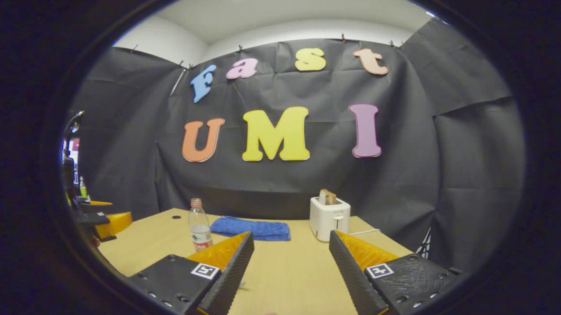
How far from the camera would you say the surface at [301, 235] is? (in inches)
22.6 in.

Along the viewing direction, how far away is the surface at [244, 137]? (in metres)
0.827 m.

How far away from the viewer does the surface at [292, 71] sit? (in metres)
0.836 m.

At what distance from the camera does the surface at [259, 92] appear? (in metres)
0.847 m.

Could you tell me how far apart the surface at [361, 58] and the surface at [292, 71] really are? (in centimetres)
47.1 cm.

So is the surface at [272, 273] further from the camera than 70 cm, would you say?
No.

